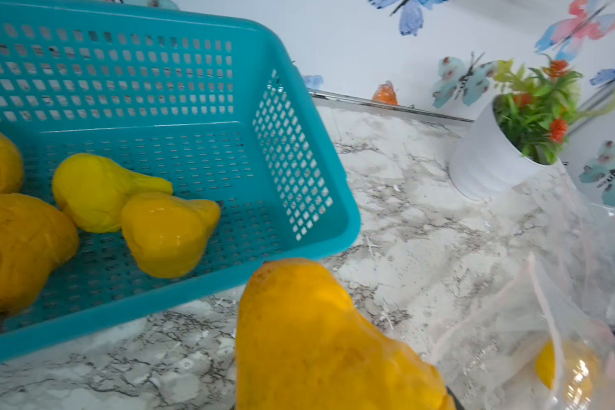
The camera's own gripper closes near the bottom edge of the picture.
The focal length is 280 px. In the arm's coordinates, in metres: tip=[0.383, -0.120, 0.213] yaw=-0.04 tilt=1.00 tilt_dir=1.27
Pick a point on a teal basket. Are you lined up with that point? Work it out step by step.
Teal basket: at (313, 132)
Going straight down, the gripper lands at: (258, 400)
Error right in the image ≈ 0.012 m
Error up in the image ≈ 0.217 m
Image right, in the arm's axes = (cos(yaw), sin(yaw)) = (cos(-0.04), sin(-0.04)) = (0.999, -0.040)
Image up, in the arm's axes = (-sin(yaw), cos(yaw)) = (0.040, 0.999)
Move = error right × image right + error up × image up = 0.012 × (0.999, -0.040) + 0.217 × (0.040, 0.999) = (0.021, 0.216) m
Target = tip + move = (0.383, -0.120) + (0.021, 0.216) = (0.404, 0.096) m
Length of the move = √(0.021² + 0.216²) = 0.217 m
Lined up (within 0.02 m)? 0.217 ≥ 0.02, so no
